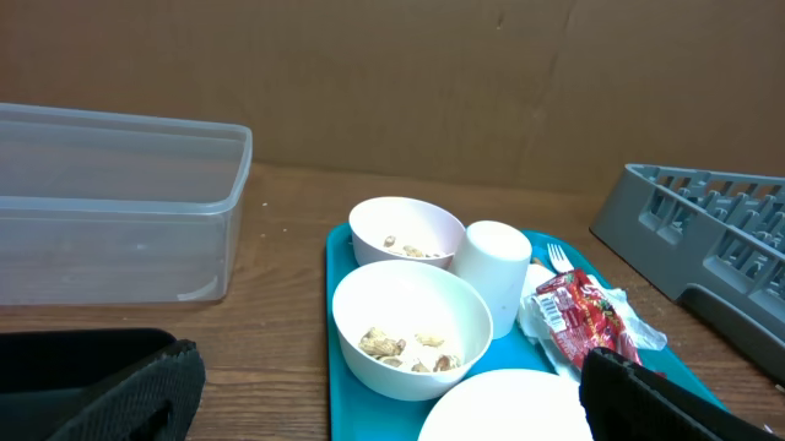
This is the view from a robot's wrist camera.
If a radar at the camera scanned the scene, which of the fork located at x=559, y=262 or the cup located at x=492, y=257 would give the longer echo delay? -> the fork
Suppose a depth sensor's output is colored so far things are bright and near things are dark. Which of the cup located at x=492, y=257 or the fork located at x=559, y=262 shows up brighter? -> the fork
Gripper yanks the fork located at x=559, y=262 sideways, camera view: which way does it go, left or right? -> left
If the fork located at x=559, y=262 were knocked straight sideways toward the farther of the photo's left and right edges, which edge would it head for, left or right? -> left
